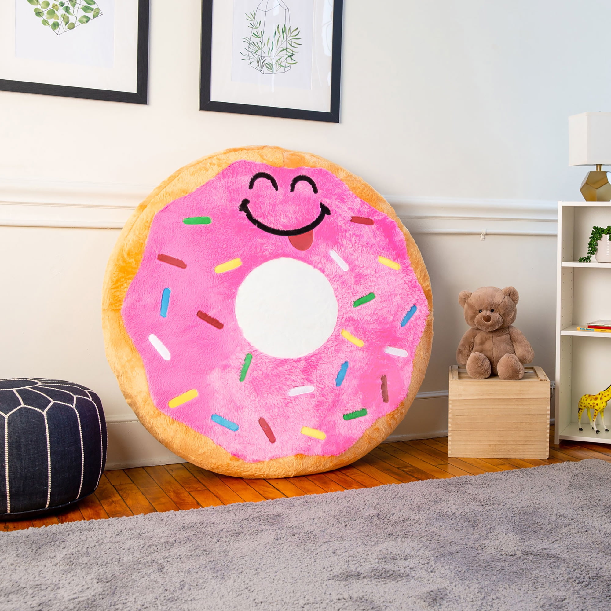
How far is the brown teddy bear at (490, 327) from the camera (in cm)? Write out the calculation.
Edges: (506, 287), (506, 379)
True size ≈ 31.4 cm
Size in pixels = 379 − 287 = 92 px
Focal length ≈ 620 px
Distance from the camera = focal length × true size ÷ size in pixels = 620 × 31.4 ÷ 92 = 211.6 cm
